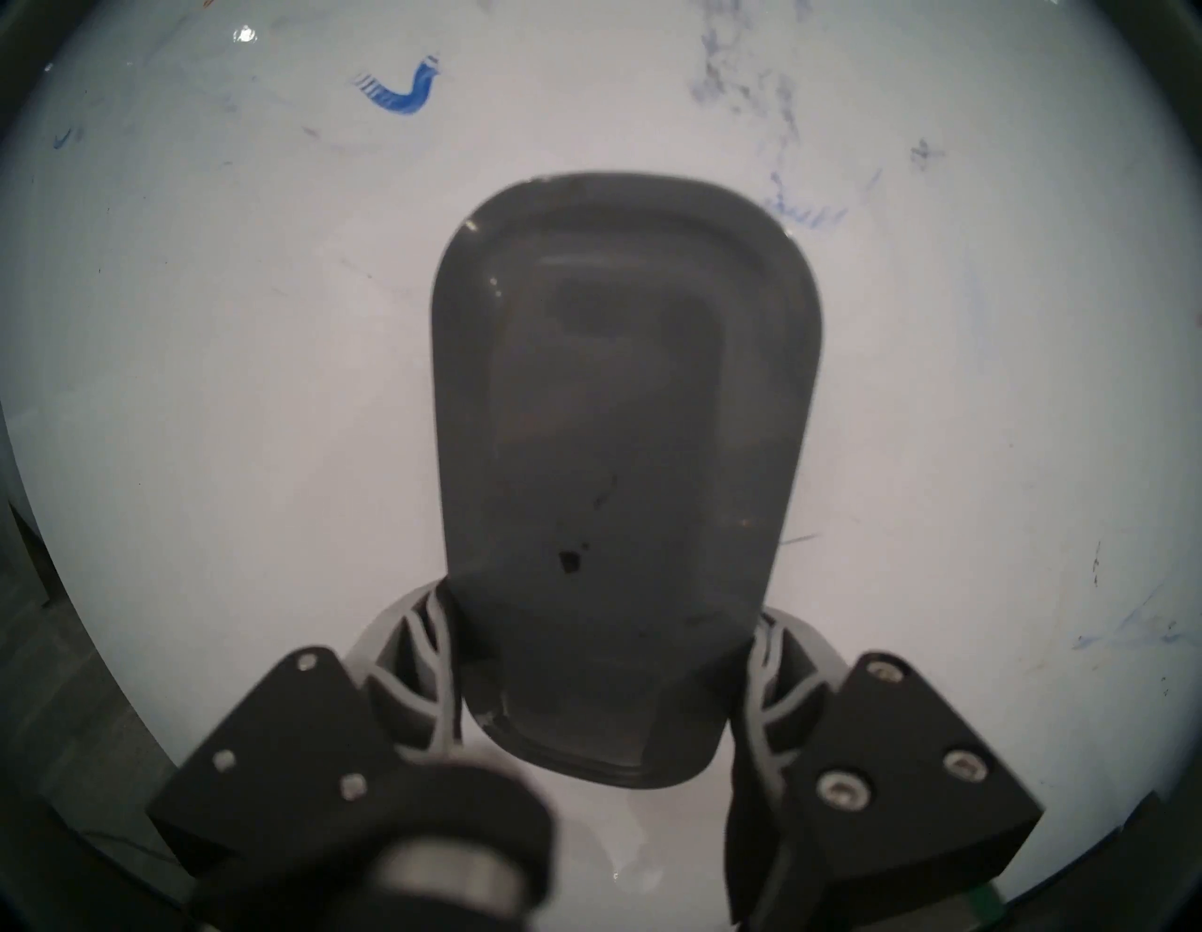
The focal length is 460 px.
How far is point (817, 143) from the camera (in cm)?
6.5
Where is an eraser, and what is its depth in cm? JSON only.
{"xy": [618, 455], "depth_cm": 7.4}
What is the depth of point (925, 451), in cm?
8.1
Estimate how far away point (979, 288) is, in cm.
6.7
